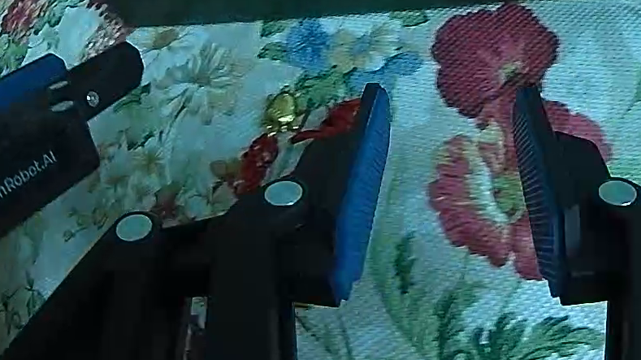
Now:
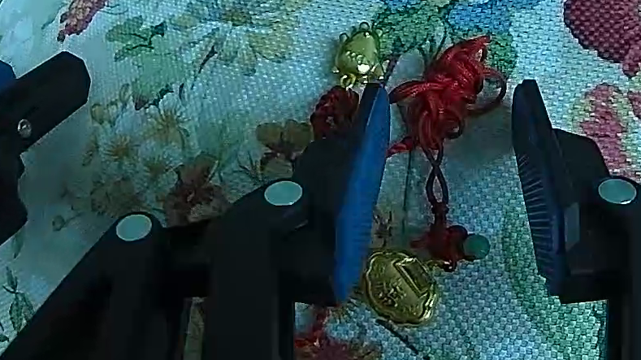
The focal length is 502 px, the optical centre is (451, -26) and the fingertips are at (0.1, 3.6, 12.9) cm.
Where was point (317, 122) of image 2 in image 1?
[248, 161]
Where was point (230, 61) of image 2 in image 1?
[195, 113]
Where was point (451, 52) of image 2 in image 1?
[344, 109]
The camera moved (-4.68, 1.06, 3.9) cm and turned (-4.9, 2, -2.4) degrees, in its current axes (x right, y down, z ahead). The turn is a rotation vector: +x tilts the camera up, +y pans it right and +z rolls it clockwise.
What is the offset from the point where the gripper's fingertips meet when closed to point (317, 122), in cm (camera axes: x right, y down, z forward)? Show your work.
In image 1: (248, 161)
Lens distortion: too large to triangulate
Depth ≈ 12.9 cm
Right of the camera ≈ -3.7 cm
Down from the camera ≈ 4.0 cm
From the fingertips = (right, down, depth) - fingertips = (-3.7, 4.0, 12.9) - (0.1, 3.6, 12.9) = (-3.8, 0.4, 0.0) cm
Between the fingers? maybe
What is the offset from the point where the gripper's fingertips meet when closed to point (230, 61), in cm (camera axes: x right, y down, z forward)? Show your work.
In image 1: (195, 113)
Lens distortion: too large to triangulate
Depth ≈ 15.2 cm
Right of the camera ≈ -7.3 cm
Down from the camera ≈ 2.8 cm
From the fingertips = (right, down, depth) - fingertips = (-7.3, 2.8, 15.2) - (0.1, 3.6, 12.9) = (-7.4, -0.8, 2.3) cm
Between the fingers? no
